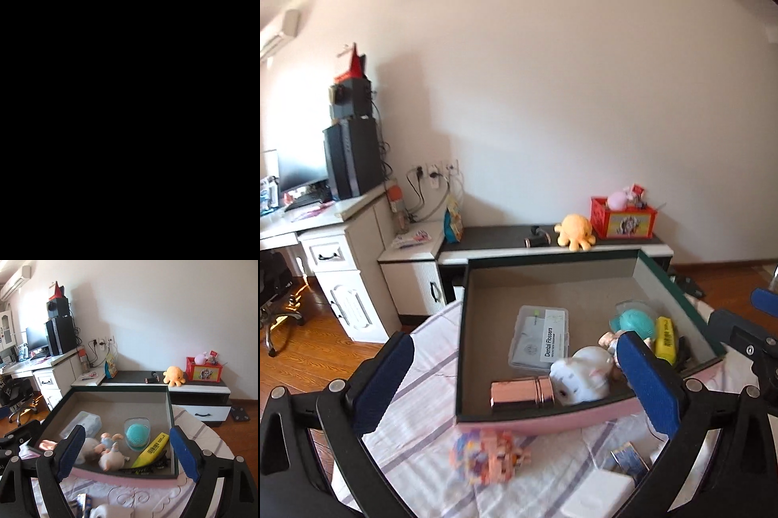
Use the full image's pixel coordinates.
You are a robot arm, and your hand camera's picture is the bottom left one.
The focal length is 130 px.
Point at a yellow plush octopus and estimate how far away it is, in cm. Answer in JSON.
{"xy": [174, 375], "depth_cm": 99.9}
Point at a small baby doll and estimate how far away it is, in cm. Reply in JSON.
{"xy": [113, 450], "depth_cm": 18.6}
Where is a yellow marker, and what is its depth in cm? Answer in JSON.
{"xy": [151, 449], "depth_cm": 21.4}
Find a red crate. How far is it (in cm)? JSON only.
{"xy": [204, 371], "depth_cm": 98.8}
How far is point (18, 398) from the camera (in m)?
1.258
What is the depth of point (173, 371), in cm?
100.3
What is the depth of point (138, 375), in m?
1.250
